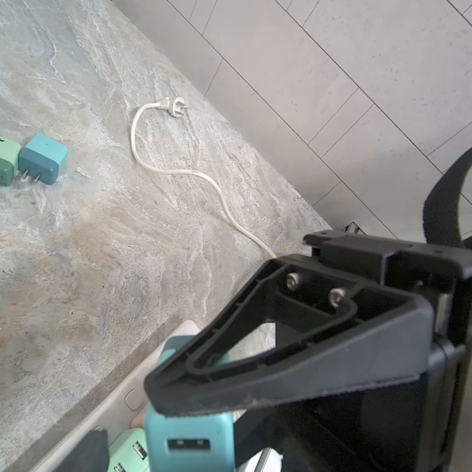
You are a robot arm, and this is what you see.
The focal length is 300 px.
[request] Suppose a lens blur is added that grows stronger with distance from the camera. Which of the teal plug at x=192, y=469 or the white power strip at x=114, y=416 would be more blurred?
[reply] the white power strip
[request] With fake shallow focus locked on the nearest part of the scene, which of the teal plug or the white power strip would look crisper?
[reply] the teal plug
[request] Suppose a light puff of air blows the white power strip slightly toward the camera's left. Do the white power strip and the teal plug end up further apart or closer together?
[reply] further apart
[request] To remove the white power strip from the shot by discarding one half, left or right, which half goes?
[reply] left
